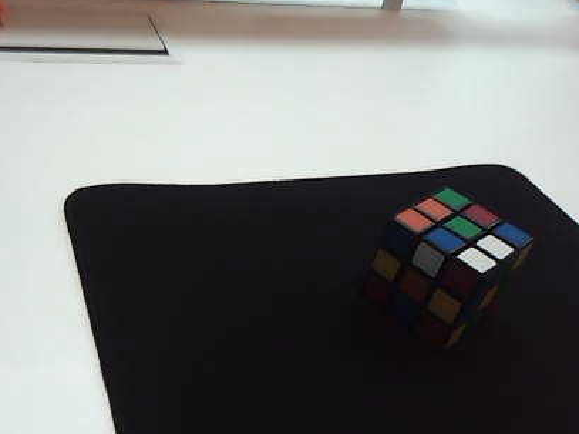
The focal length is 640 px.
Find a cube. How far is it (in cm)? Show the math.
Position in the image: (445, 261)
Edges: (401, 323), (480, 205)
Apparent size = sqrt((480 - 401)^2 + (323 - 205)^2) = 142 px
Real size: about 8.1 cm
Depth = focal length * real size / apparent size = 640 * 8.1 / 142 = 36.5 cm
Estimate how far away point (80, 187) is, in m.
0.432
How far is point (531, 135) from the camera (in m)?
0.591
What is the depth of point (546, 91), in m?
0.678
